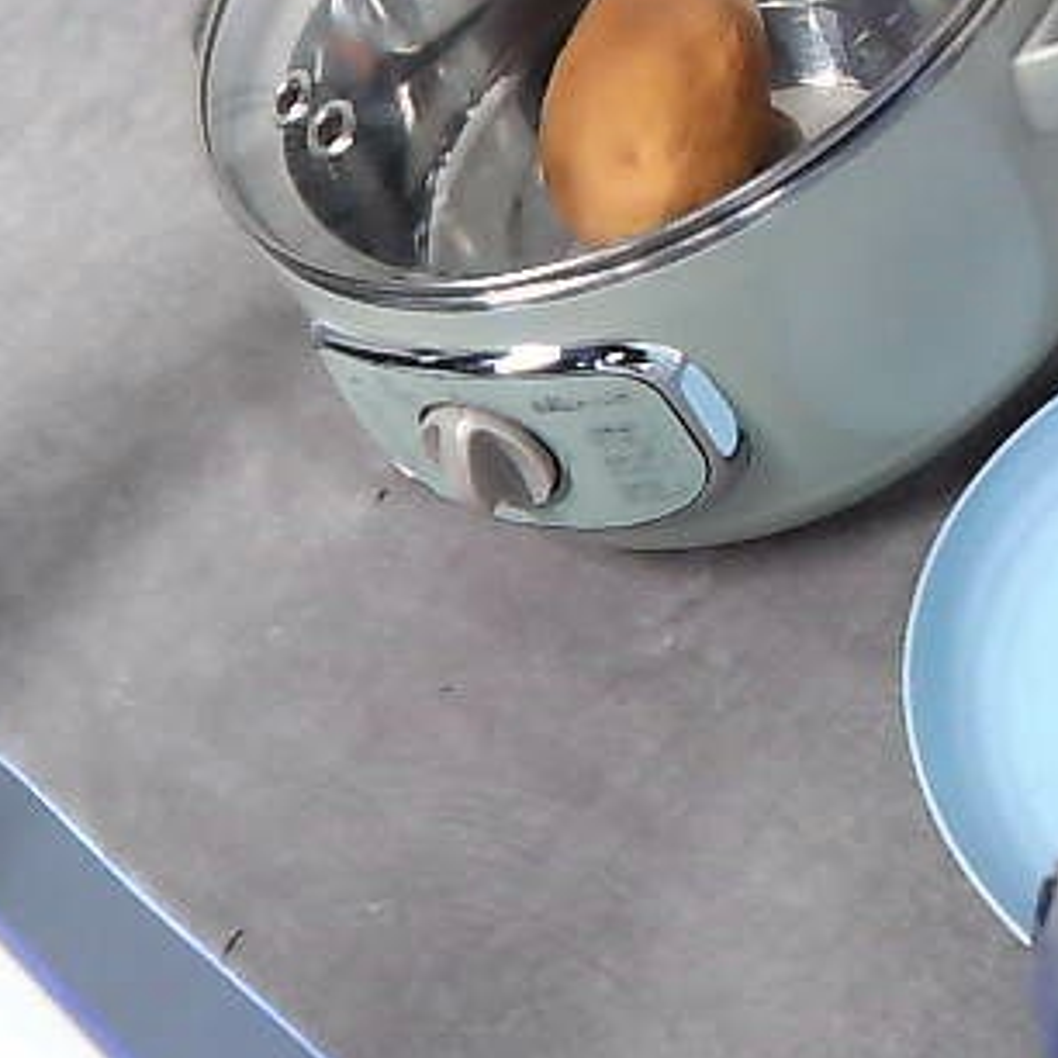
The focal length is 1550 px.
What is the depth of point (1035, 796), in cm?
38.4
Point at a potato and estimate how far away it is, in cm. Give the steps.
Location: (655, 105)
Edge pixels: (540, 127), (770, 61)
Size in pixels = √((770 - 540)² + (127 - 61)²) = 239 px
Actual size ≈ 6.5 cm
Depth = focal length × actual size / size in pixels = 1550 × 6.5 / 239 = 42.2 cm
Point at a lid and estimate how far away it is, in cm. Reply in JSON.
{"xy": [385, 43], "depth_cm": 48.0}
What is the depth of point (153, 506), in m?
0.583
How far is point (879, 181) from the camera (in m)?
0.345
